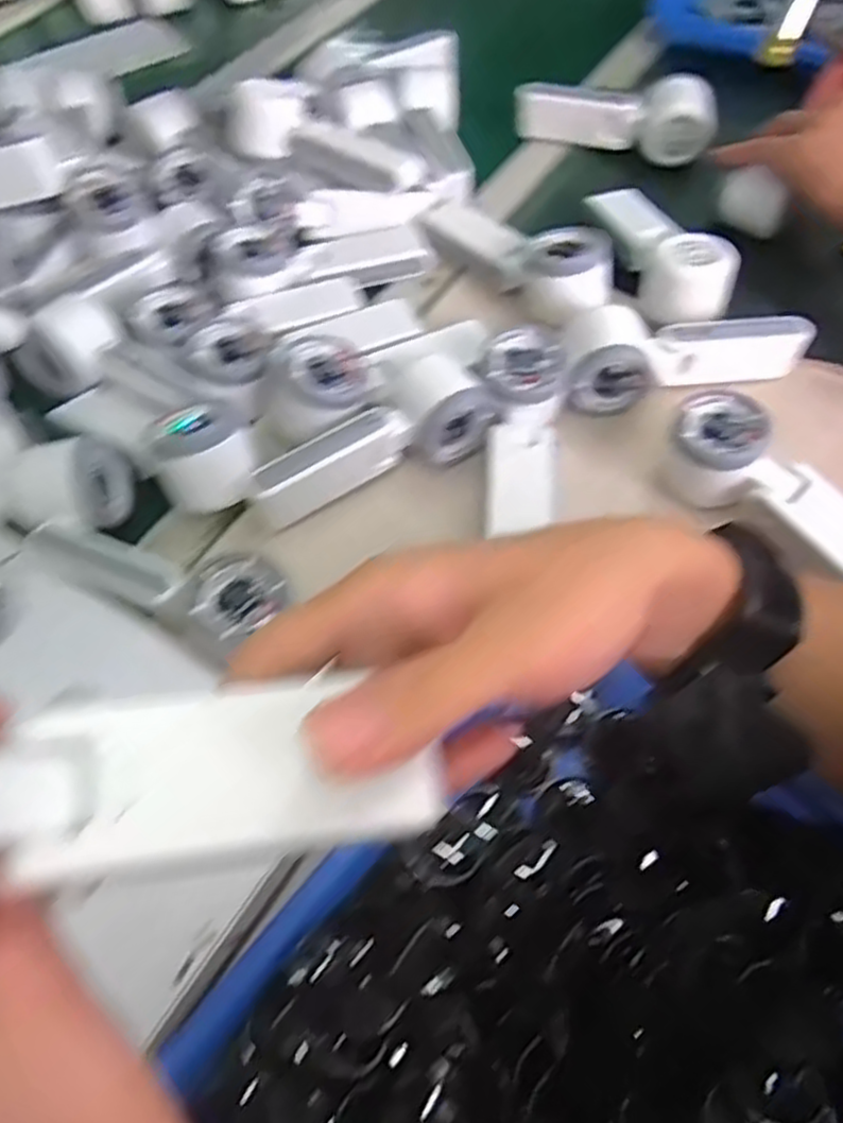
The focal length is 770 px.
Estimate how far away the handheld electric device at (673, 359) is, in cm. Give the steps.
Opposite edges: (566, 382), (816, 327)
Actual span ≈ 17.9 cm
Apparent span = √((816 − 566)² + (382 − 327)²) = 256 px
Distance = focal length × actual span ÷ apparent span = 770 × 17.9 ÷ 256 = 53.8 cm
